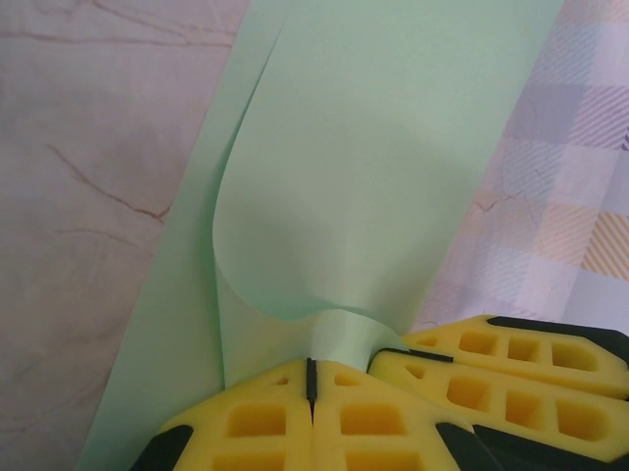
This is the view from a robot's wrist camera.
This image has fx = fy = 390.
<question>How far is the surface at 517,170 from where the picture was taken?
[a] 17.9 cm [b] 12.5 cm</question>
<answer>a</answer>
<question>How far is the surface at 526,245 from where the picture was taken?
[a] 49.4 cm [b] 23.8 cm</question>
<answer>b</answer>
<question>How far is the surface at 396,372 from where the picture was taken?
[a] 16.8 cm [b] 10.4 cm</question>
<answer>b</answer>
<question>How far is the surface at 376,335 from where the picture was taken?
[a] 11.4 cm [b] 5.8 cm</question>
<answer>a</answer>
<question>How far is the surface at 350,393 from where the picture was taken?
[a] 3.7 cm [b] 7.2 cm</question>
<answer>b</answer>
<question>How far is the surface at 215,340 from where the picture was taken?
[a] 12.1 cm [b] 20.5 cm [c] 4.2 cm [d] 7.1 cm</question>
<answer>d</answer>
